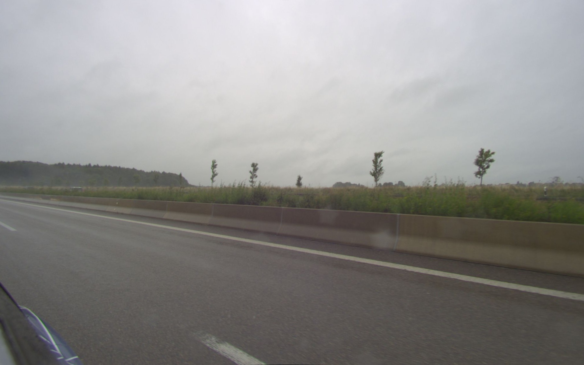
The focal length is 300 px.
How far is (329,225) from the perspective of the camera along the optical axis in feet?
26.0

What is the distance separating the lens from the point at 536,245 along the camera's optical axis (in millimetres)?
5152

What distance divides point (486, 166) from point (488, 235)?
25414 millimetres

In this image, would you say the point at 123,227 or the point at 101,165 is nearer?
the point at 101,165

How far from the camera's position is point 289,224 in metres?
8.74

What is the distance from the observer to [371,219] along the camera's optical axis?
7179 mm

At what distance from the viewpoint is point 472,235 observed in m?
5.79

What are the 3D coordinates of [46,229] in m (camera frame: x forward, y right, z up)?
(11.00, -8.75, -1.69)

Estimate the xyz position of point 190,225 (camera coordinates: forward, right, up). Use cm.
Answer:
(1166, -373, -165)

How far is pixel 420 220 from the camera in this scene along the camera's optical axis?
256 inches

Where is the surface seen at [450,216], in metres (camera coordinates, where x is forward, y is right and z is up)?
(6.23, 3.34, -0.69)

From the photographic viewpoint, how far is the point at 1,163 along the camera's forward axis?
346cm

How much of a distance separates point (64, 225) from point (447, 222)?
45.0 feet

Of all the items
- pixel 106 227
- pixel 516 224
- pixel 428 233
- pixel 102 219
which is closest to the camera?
pixel 516 224

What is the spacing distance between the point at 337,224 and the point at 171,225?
6995 millimetres

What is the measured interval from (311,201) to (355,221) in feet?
7.53

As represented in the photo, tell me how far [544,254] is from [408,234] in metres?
2.27

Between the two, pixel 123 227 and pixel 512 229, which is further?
pixel 123 227

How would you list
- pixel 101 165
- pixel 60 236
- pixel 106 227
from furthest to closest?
pixel 106 227, pixel 60 236, pixel 101 165

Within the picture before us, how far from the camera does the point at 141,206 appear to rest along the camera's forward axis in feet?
50.4

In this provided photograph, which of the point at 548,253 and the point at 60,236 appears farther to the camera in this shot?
the point at 60,236

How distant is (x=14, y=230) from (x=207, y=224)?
6847 millimetres

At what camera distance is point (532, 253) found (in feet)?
16.9
